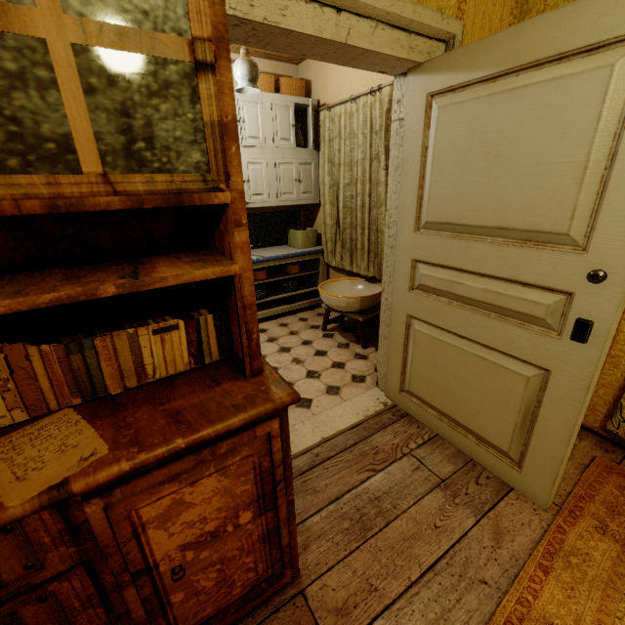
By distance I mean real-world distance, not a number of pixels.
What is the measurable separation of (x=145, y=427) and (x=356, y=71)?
11.6ft

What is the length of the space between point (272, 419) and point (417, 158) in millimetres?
1560

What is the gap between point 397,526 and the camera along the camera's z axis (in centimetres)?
153

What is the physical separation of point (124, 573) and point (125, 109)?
3.87ft

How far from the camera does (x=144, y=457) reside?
2.54 feet

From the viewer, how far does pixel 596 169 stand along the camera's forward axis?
1.13 metres

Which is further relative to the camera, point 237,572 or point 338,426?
point 338,426

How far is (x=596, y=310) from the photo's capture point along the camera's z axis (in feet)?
3.97

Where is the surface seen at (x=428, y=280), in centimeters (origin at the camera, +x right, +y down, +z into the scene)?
(68, -19, 184)

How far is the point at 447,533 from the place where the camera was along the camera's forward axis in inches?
59.0

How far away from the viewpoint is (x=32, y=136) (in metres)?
0.62

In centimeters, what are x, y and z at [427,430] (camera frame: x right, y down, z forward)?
(78, 80, 213)

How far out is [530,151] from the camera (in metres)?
1.27

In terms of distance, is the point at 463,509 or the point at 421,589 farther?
the point at 463,509

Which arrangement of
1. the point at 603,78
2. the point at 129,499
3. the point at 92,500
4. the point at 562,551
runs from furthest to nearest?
1. the point at 562,551
2. the point at 603,78
3. the point at 129,499
4. the point at 92,500

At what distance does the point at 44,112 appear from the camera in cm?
62

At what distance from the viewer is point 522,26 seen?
1.20m

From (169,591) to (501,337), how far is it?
168 cm

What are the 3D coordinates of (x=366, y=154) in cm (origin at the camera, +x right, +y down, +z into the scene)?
(53, -153, 303)

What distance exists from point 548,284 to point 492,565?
1.25 metres

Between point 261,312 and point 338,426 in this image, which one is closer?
point 338,426

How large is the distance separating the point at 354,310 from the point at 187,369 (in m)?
2.18

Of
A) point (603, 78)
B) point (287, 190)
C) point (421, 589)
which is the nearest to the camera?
point (603, 78)
